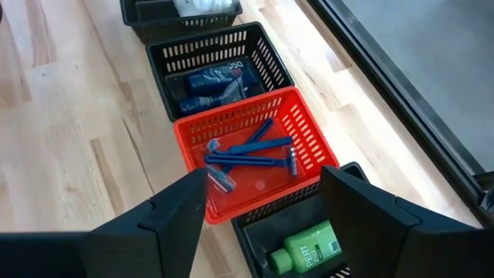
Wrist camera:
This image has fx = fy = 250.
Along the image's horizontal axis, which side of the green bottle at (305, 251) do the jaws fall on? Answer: Left.
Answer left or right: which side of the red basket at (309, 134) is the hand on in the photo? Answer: Left.
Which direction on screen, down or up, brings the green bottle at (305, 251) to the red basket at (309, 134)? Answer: Up.
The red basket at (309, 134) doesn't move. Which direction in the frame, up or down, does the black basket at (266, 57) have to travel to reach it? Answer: Down.
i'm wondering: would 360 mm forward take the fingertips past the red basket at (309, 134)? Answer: Yes.
